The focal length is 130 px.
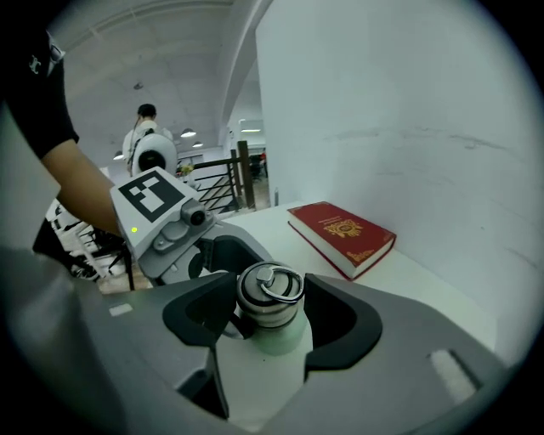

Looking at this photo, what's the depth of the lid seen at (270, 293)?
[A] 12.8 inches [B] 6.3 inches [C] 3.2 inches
C
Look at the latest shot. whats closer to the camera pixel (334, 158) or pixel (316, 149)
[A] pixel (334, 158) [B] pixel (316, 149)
A
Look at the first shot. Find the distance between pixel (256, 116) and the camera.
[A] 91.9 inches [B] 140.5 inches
B
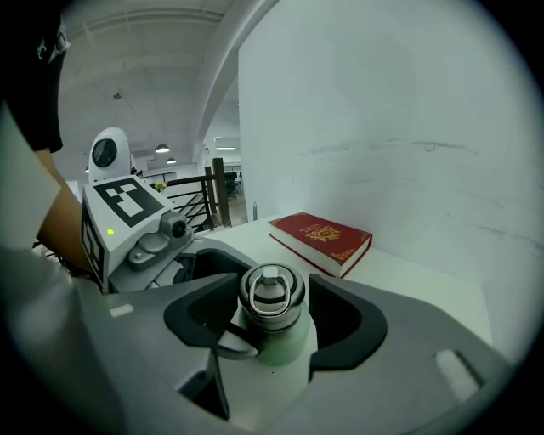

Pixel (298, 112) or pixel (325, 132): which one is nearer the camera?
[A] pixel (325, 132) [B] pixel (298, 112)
A
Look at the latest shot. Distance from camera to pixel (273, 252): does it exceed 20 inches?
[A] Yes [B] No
B
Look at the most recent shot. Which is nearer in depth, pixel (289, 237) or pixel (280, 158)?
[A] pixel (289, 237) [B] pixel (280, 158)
A
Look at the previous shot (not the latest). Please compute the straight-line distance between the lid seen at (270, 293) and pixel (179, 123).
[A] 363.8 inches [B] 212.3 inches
B
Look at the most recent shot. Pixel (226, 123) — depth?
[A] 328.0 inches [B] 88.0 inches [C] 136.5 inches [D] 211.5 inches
C
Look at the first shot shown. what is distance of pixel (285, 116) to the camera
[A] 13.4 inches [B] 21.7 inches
B
